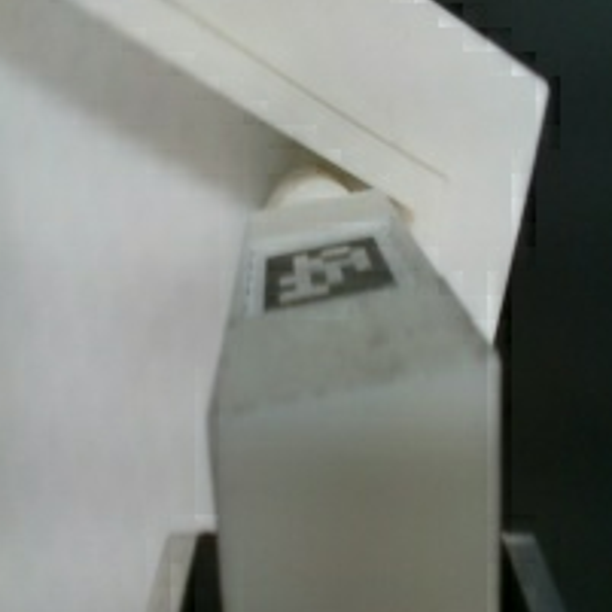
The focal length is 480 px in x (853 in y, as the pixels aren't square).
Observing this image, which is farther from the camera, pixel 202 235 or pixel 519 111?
pixel 202 235

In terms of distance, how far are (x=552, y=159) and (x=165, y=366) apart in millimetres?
122

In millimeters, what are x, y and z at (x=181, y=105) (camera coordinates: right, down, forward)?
(-34, -31, 134)

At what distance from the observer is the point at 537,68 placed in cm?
14.2

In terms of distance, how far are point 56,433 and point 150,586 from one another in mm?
38

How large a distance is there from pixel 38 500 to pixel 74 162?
0.191ft

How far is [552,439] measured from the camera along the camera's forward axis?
158 mm

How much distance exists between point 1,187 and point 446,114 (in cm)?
11.8

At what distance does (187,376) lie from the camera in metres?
0.144

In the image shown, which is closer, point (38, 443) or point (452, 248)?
point (452, 248)

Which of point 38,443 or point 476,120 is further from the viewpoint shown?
point 38,443

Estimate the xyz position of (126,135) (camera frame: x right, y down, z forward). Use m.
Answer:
(-0.049, -0.026, 0.134)

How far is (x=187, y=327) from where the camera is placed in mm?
142

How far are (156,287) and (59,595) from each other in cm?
6.3

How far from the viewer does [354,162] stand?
0.375 feet

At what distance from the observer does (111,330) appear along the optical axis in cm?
14.1

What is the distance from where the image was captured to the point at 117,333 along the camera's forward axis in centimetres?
14.1

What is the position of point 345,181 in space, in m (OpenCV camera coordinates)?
(0.010, -0.018, 0.121)

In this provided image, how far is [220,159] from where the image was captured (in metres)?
0.137

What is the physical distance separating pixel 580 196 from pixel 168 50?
4.85 inches

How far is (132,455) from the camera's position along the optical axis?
5.75 inches
